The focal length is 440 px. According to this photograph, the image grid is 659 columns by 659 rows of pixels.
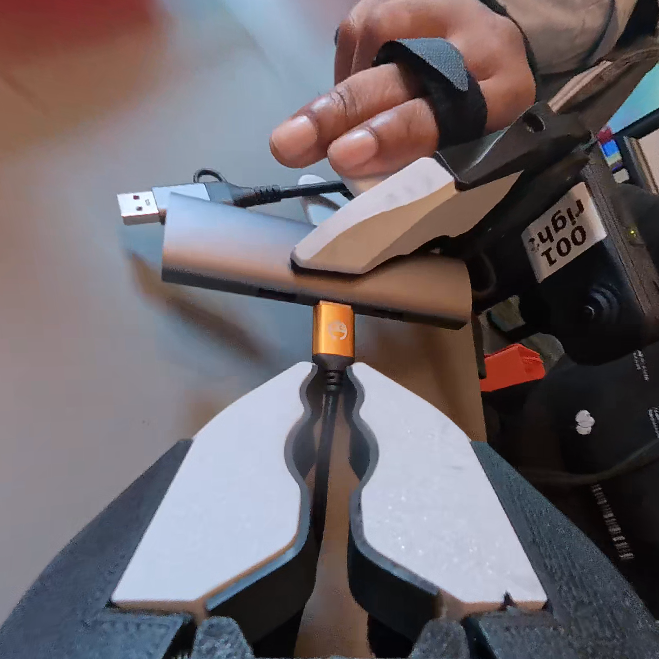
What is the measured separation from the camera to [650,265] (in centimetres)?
20.3

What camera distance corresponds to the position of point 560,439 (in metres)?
0.32

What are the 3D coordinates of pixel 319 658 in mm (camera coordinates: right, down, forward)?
(-4, 128, 150)

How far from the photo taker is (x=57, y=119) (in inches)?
7.08

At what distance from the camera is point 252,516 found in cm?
7.3

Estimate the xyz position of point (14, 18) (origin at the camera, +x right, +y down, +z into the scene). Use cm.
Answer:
(-11.8, -11.4, 18.6)

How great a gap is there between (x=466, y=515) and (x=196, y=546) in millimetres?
47

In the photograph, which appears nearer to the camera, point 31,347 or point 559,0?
point 31,347

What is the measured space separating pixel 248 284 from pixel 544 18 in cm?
93.6

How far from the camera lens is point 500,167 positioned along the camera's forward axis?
0.15 m

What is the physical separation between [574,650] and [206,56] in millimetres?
308

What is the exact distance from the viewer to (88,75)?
20.1cm

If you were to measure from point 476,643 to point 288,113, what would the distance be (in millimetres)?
320

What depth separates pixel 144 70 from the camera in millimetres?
229

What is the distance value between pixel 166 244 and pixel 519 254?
11.29 inches

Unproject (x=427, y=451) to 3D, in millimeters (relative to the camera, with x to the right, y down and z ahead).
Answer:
(21, 26, 89)

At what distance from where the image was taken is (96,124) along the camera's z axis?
193 mm

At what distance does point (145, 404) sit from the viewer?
0.493 ft

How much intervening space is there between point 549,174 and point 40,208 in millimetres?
189
